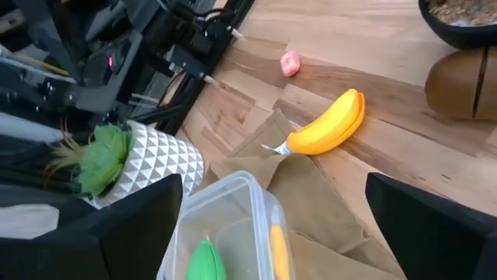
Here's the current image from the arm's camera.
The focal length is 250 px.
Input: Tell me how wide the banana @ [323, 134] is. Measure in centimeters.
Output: ~3.3 cm
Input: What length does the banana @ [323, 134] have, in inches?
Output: ~3.5 in
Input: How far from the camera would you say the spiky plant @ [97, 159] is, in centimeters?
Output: ~33.7 cm
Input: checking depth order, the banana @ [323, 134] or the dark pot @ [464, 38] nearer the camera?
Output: The dark pot
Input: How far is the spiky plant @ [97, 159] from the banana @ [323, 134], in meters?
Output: ~0.294 m
